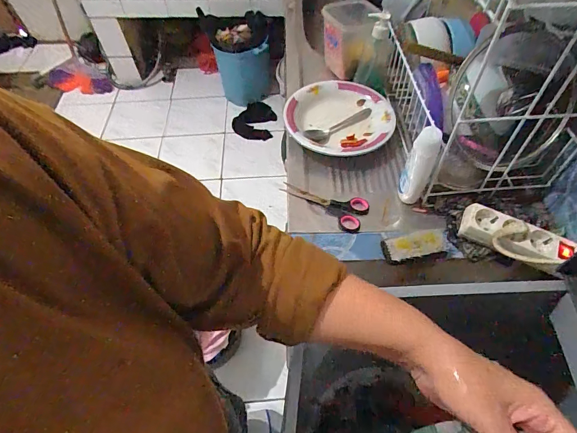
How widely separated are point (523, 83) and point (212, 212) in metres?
0.50

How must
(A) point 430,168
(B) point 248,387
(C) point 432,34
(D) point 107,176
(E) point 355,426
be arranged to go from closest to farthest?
1. (D) point 107,176
2. (E) point 355,426
3. (A) point 430,168
4. (C) point 432,34
5. (B) point 248,387

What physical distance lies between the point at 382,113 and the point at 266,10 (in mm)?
1381

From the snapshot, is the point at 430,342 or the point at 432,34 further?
the point at 432,34

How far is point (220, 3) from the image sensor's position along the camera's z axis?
5.651 feet

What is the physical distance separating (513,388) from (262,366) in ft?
3.47

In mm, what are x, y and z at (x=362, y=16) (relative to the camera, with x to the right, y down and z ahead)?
(142, -382, 676)

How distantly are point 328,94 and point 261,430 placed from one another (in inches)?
37.29

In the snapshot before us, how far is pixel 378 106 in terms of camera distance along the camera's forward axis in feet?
2.32

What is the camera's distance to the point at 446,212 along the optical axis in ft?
1.91

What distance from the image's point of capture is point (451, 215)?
578mm

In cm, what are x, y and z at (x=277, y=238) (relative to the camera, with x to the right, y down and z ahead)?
(-0.9, 1.9, 31.1)

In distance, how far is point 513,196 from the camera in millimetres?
588

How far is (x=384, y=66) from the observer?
2.535ft

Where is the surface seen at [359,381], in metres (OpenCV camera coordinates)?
(0.106, 0.245, 0.525)

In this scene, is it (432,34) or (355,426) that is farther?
(432,34)

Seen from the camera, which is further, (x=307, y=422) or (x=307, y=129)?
(x=307, y=129)

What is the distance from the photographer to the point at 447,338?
26.3 cm

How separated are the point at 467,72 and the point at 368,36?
0.29m

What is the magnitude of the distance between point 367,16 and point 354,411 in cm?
68.0

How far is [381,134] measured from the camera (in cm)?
65.1

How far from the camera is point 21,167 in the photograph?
0.17 meters

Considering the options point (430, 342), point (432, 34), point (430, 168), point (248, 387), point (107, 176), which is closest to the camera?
point (107, 176)
